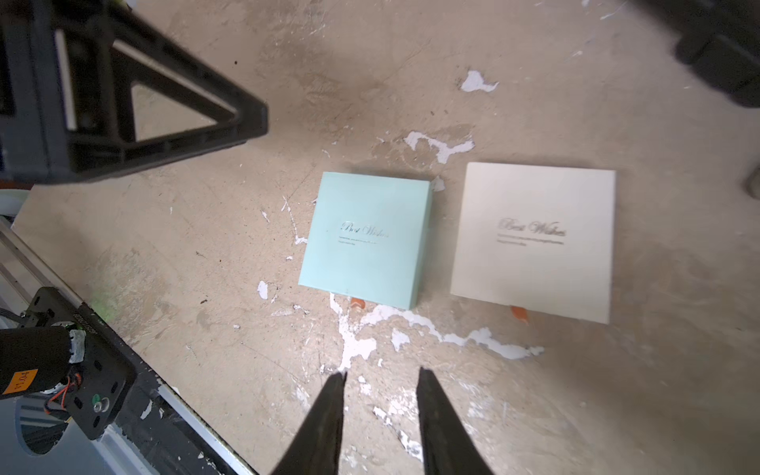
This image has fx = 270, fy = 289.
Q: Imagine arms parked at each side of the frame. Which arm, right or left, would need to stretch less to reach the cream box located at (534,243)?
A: right
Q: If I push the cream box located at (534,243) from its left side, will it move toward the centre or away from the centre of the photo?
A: away from the centre
